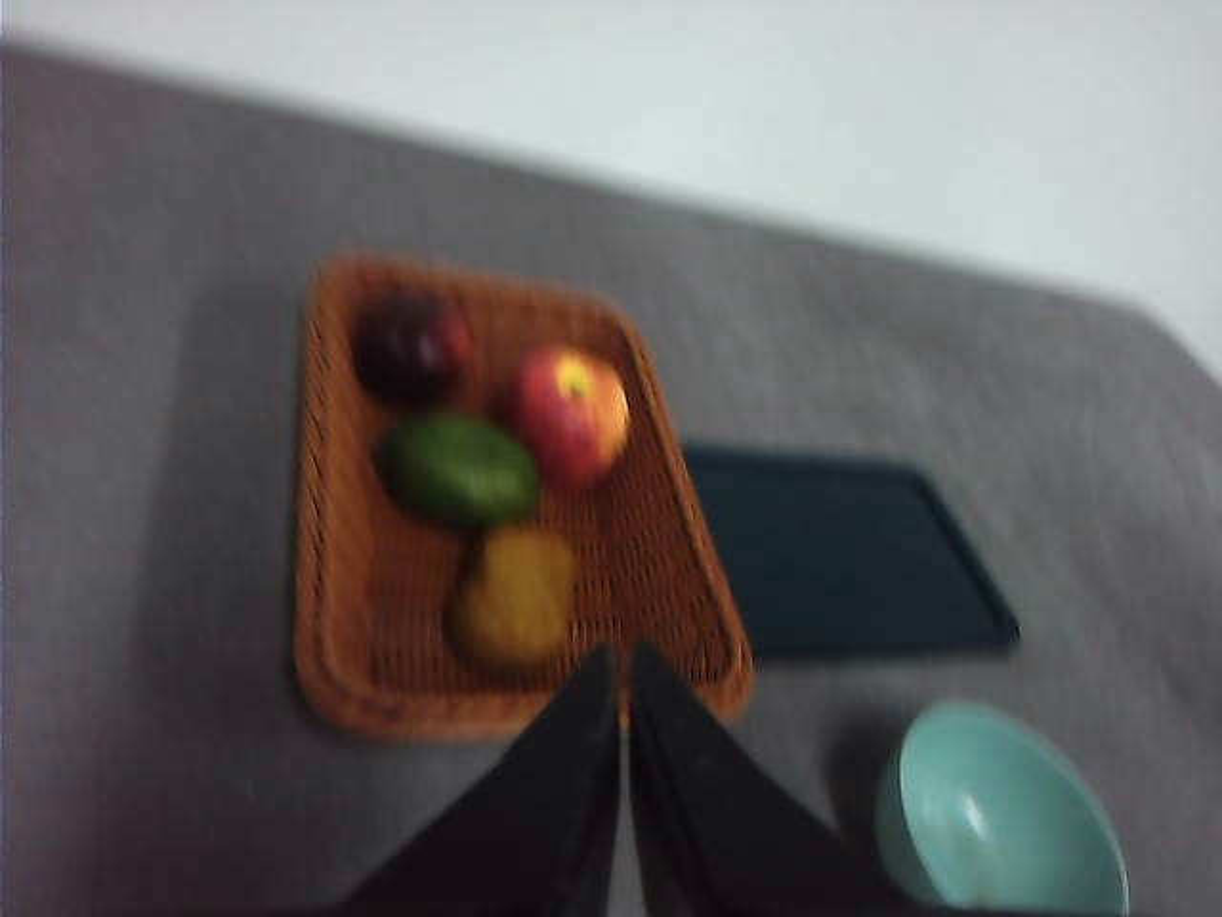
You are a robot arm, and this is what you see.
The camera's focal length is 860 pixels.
the green fruit_width:
0.08 metres.
depth order the plate vs the green fruit - farther:
The plate.
distance camera to the bowl:
0.45 metres.
